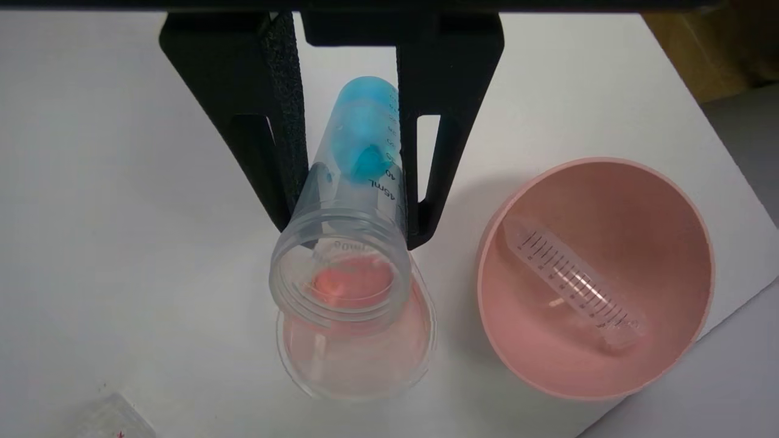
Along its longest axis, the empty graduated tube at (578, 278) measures 0.11 meters.
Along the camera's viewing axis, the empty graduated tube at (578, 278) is 0.26 meters out.
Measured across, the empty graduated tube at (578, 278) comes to 0.03 meters.
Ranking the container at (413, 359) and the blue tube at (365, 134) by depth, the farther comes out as the container.
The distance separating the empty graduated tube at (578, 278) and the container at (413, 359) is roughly 0.13 meters.
